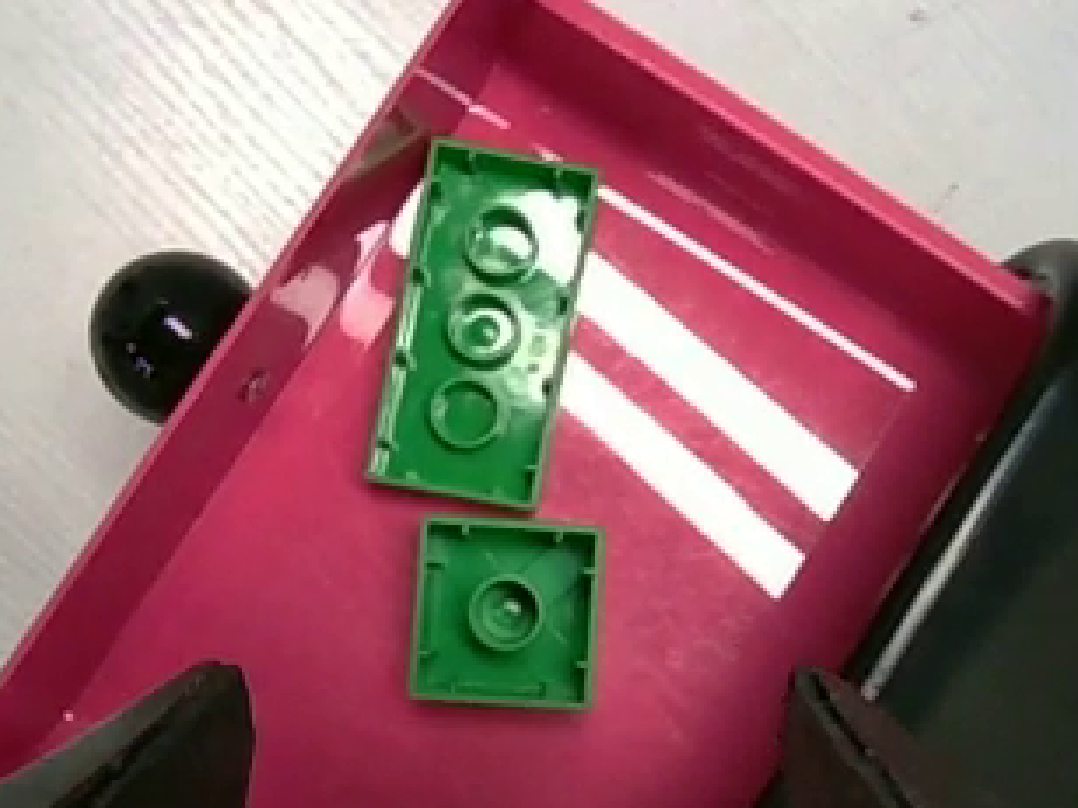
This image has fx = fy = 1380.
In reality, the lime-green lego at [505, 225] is 1.2in wide.
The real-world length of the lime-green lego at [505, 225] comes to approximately 2.4in.
